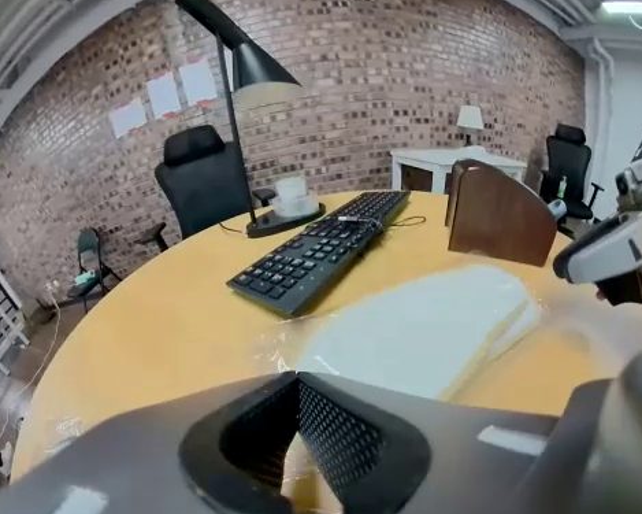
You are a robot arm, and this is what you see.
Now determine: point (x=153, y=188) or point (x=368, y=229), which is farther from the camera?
point (x=153, y=188)
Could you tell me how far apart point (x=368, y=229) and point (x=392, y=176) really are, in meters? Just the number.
1.52
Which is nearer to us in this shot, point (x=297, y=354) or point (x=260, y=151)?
point (x=297, y=354)
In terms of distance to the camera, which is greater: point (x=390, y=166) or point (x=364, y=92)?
point (x=390, y=166)
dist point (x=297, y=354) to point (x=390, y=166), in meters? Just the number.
1.72
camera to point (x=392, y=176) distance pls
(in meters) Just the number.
1.61
